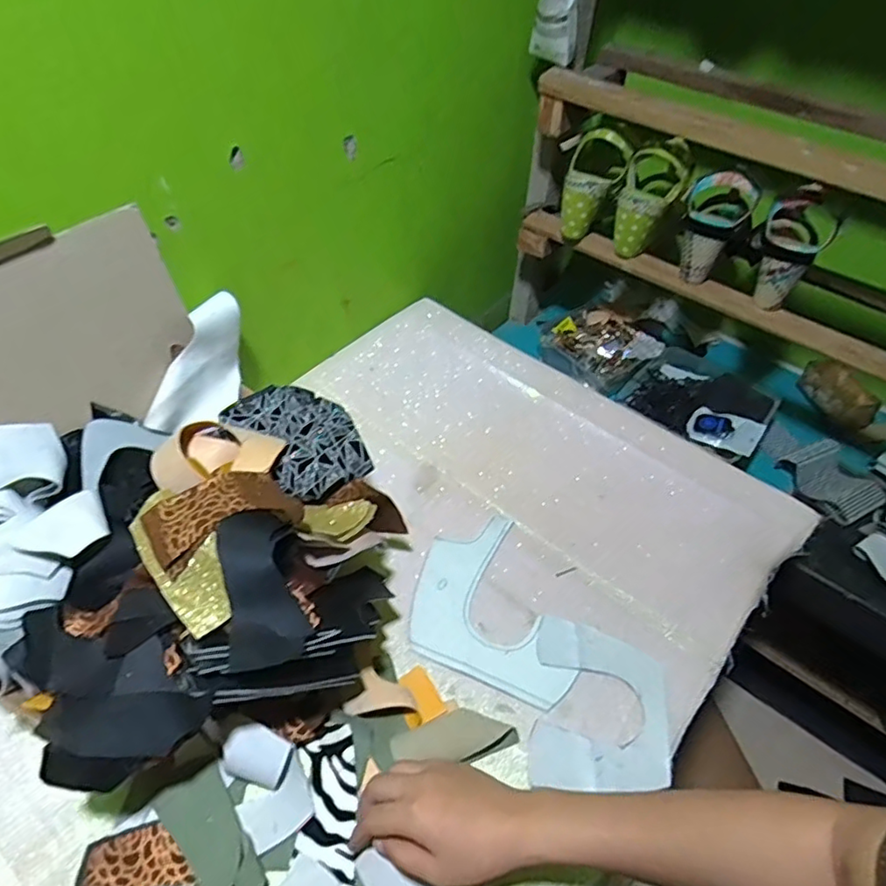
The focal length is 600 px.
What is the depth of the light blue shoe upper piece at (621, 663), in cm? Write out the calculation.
Edges: (585, 625), (585, 791)
True size ≈ 15.6 cm
Apparent size = 791 - 625 = 166 px
Distance from the camera = focal length × true size / apparent size = 600 × 15.6 / 166 = 56.4 cm
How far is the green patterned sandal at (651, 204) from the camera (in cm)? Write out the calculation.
Edges: (671, 139), (627, 259)
True size ≈ 17.6 cm
Apparent size = √((671 - 627)² + (259 - 139)²) = 128 px
Distance from the camera = focal length × true size / apparent size = 600 × 17.6 / 128 = 82.5 cm
